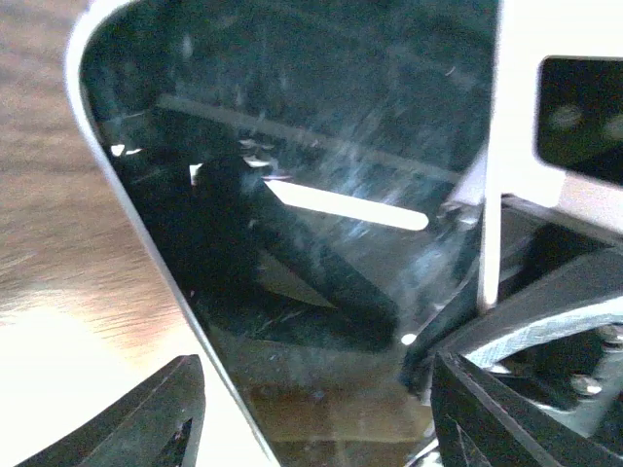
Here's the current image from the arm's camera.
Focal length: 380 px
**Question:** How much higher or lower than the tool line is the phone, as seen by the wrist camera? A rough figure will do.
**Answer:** up 3 cm

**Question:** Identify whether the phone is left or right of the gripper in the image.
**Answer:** left

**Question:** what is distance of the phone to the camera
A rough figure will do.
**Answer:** 16 cm

